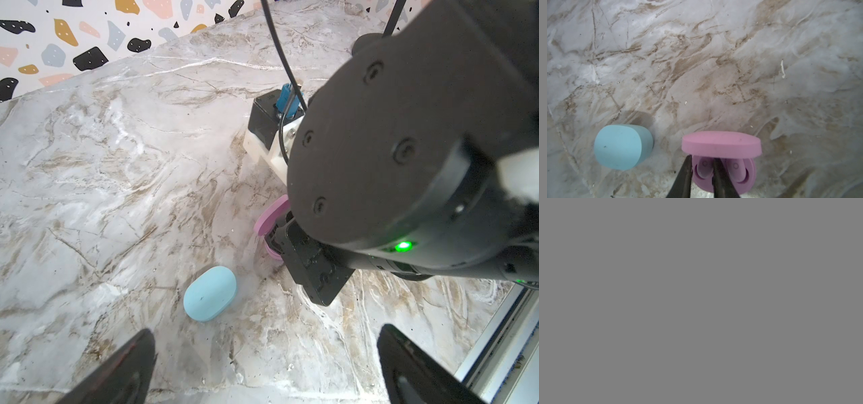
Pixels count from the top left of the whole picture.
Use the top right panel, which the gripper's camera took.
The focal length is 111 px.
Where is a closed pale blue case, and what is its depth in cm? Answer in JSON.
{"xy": [620, 147], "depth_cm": 11.2}
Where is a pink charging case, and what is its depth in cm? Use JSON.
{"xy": [721, 143], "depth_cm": 6.8}
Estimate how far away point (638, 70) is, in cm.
15.1
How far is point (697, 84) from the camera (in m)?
0.132
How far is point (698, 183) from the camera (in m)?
0.101
